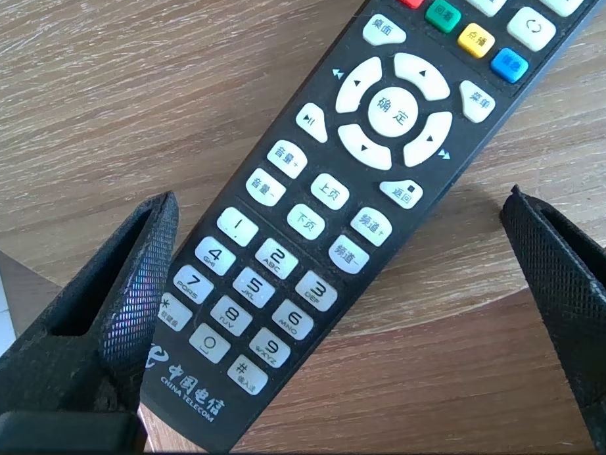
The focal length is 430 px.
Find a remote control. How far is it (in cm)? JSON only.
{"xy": [439, 56], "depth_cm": 11.0}
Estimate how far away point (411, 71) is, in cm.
11.0
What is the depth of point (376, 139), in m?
0.108
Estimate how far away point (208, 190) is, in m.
0.149
